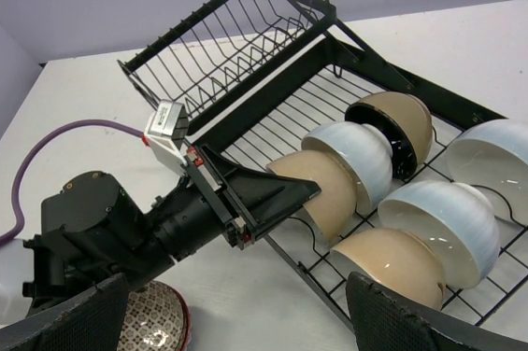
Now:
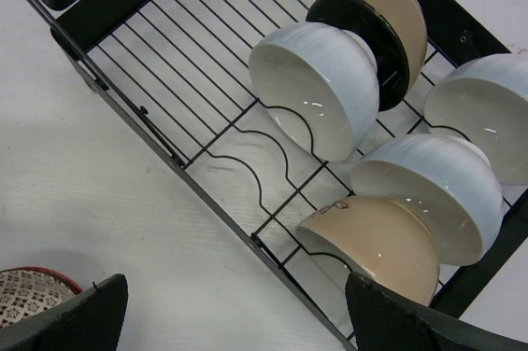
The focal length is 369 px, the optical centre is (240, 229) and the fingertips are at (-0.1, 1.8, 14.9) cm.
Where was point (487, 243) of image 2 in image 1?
[480, 264]
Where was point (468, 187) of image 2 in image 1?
[458, 216]
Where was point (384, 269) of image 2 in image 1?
[389, 276]
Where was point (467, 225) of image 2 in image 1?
[461, 248]
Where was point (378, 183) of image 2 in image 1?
[395, 219]
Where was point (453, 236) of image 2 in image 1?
[454, 259]
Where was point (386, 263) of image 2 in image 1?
[391, 272]
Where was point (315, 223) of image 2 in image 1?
[338, 245]
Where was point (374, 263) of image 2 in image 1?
[381, 272]
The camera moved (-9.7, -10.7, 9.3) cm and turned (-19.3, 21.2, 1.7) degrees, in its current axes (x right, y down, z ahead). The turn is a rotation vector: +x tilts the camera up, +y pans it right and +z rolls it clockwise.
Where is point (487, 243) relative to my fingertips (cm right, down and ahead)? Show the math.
Same point in image 1: (480, 264)
Lens distortion: small
Corrected for the turn = (480, 264) rotated by (19.3, -21.2, -1.7) degrees = (319, 136)
Shift in x = 319 - 487 = -168 px
Pixels from centre = 319 - 240 = 79 px
Depth = (focal length · move right - pixels from centre · move ahead) / shift = (369 · (-9.7) - 79 · 9.3) / (-168) = (-3579.3 - 734.7) / (-168) = -4314 / (-168) = 25.7 cm
Right of the camera ≈ 17.5 cm
Down from the camera ≈ 0.9 cm
Offset = (right, down, depth) - fingertips = (17.5, 0.9, 25.7) - (-0.1, 1.8, 14.9) = (17.6, -0.9, 10.8) cm
Between the fingers? no
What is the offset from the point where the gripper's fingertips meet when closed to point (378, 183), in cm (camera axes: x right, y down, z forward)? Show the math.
Same point in image 1: (395, 219)
Lens distortion: small
Corrected for the turn = (395, 219) rotated by (19.3, -21.2, -1.7) degrees = (252, 91)
Shift in x = 252 - 378 = -126 px
Pixels from centre = 252 - 240 = 12 px
Depth = (focal length · move right - pixels from centre · move ahead) / shift = (369 · (-9.7) - 12 · 9.3) / (-126) = (-3579.3 - 111.6) / (-126) = -3690.9 / (-126) = 29.3 cm
Right of the camera = (x - centre x) · depth / focal length = (378 - 240) · 29.3 / 369 = 11.0 cm
Down from the camera = (y - centre y) · depth / focal length = (183 - 229) · 29.3 / 369 = -3.7 cm
Offset = (right, down, depth) - fingertips = (11.0, -3.7, 29.3) - (-0.1, 1.8, 14.9) = (11.1, -5.5, 14.4) cm
Between the fingers? no
